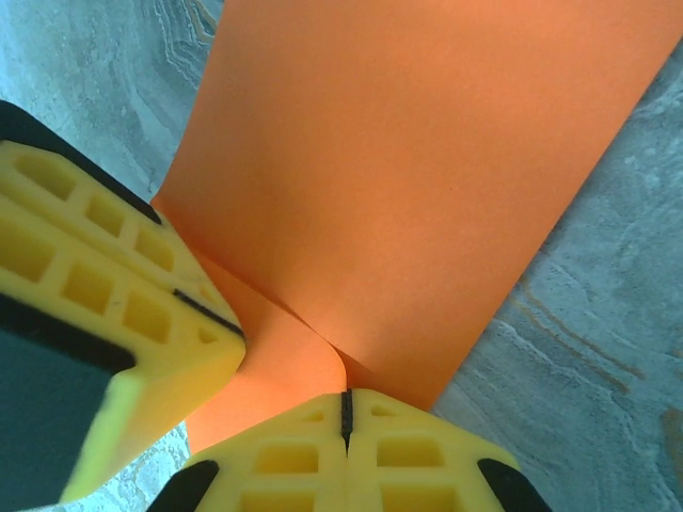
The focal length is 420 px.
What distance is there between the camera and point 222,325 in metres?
0.094

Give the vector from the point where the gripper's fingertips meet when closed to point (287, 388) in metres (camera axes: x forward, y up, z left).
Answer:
(0.008, 0.003, 0.015)

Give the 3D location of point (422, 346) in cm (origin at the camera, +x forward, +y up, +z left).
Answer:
(8.8, -1.9, -1.7)

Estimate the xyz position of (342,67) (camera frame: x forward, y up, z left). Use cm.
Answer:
(9.3, 4.2, 0.0)

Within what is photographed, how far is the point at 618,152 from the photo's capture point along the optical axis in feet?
0.235

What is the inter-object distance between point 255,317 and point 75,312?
0.047 metres

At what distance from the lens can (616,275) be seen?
0.238 ft

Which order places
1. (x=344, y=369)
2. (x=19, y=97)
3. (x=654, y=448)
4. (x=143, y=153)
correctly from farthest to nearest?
(x=19, y=97) > (x=143, y=153) > (x=344, y=369) > (x=654, y=448)

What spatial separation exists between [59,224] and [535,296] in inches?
3.47

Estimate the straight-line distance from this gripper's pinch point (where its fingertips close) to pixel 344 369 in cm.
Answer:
1.0

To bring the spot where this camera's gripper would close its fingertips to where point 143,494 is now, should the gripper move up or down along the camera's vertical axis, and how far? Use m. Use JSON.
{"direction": "down", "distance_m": 0.041}

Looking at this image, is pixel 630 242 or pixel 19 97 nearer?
pixel 630 242

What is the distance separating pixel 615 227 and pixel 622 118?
19mm

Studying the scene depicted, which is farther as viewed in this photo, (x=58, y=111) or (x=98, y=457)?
(x=58, y=111)

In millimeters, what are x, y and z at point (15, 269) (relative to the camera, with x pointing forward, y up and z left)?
(67, -2, 53)

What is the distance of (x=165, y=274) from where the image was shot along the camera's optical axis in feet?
0.289

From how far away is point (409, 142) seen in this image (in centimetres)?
8.7

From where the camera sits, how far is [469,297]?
8.4cm

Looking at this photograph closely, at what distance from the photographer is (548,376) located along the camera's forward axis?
7.8 centimetres

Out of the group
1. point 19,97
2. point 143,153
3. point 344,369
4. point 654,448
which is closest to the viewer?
point 654,448

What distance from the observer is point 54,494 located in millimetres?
74

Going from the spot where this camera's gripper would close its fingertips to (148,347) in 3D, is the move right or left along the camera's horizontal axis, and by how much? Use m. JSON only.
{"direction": "left", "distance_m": 0.034}

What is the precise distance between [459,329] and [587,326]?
0.075 feet

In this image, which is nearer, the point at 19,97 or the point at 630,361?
the point at 630,361

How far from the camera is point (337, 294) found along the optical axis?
0.096 meters
